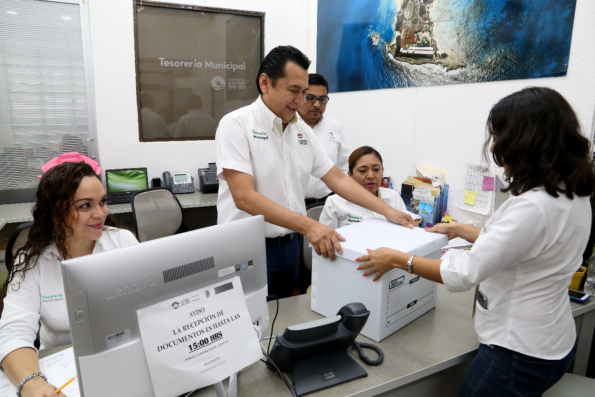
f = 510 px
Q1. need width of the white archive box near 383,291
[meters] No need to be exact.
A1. about 0.3 m

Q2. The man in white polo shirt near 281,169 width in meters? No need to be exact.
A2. about 0.4 m

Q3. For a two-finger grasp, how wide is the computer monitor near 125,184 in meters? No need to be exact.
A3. about 0.3 m

